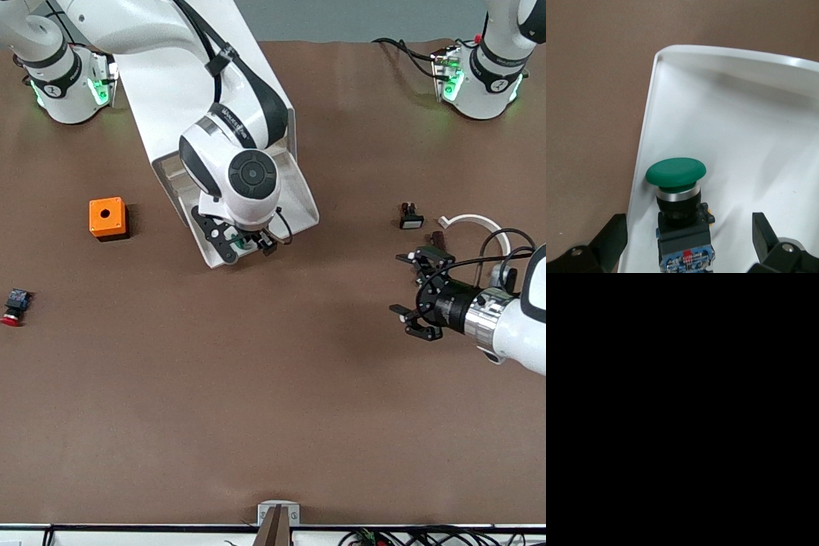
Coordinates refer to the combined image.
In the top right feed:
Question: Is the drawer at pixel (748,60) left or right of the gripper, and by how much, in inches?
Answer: right: 1.3in

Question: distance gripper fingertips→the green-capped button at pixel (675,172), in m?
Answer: 0.042m

